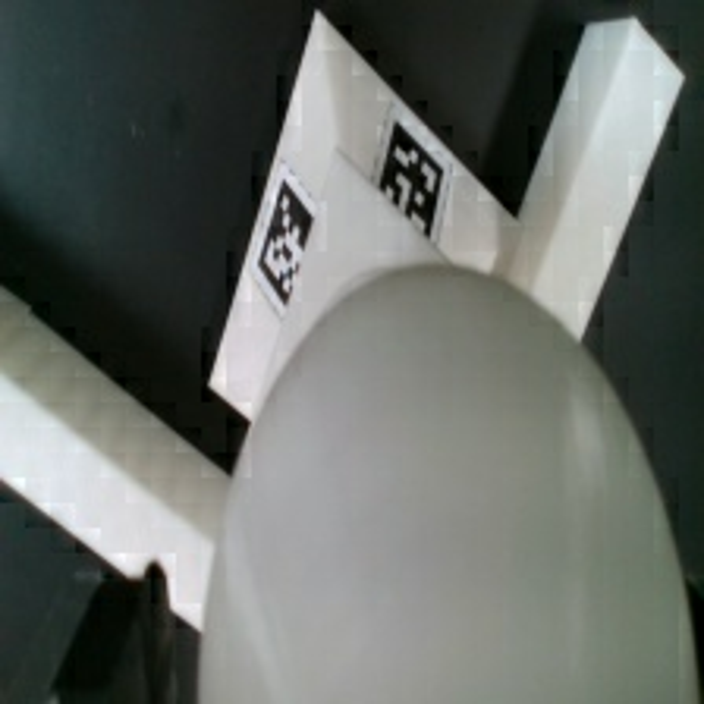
What depth would a depth sensor at the camera report for the surface at (58, 146)?
The camera is 18 centimetres from the surface at (58, 146).
At what distance from the camera does the surface at (80, 149) appear?
Close to 18 centimetres.
What's the as-the-crow-flies distance from the surface at (80, 149) to the surface at (611, 271)?
Best guess: 20 centimetres.
Estimate the distance between the camera and the surface at (193, 608).
About 17 centimetres.
If I'm looking through this camera, how far away is the surface at (422, 246)?
Estimated at 13 centimetres.
I want to know how far the surface at (611, 271) is from the camera.
I'd estimate 20 centimetres.
please estimate depth for the surface at (636, 146)
Maybe 16 centimetres.
please estimate depth for the surface at (554, 121)
Approximately 18 centimetres.
